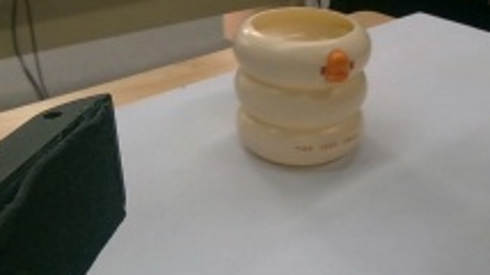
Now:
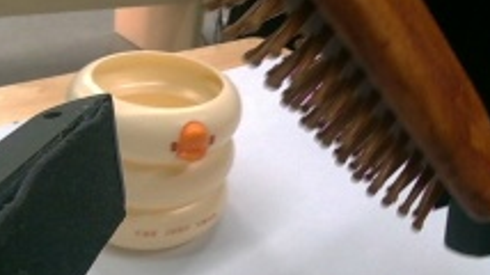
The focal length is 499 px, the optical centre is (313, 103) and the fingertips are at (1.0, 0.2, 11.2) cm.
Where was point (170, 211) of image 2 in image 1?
[321, 131]
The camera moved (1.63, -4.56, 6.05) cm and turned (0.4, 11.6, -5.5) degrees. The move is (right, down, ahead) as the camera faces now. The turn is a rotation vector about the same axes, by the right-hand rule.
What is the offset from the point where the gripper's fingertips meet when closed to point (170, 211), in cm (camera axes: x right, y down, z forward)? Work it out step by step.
Match in image 1: (321, 131)
Lens distortion: small
With the camera's turn undone = (321, 131) rotated by (-0.4, -11.6, 5.5) degrees = (216, 131)
Shift in y = 131 − 211 = -80 px
Pixels from centre = 131 − 103 = 28 px
Depth = (focal length × move down − pixels from centre × move ahead) ÷ shift = (499 × (-4.56) − 28 × 6.05) ÷ (-80) = (-2275.44 − 169.4) ÷ (-80) = -2444.84 ÷ (-80) = 30.6 cm
Right of the camera = (x − centre x) × depth ÷ focal length = (170 − 313) × 30.6 ÷ 499 = -8.8 cm
Down from the camera = (y − centre y) × depth ÷ focal length = (211 − 103) × 30.6 ÷ 499 = 6.6 cm
Offset = (right, down, depth) − fingertips = (-8.8, 6.6, 30.6) − (1.0, 0.2, 11.2) = (-9.8, 6.4, 19.4) cm
If I closed now, would that point be between the fingertips? no
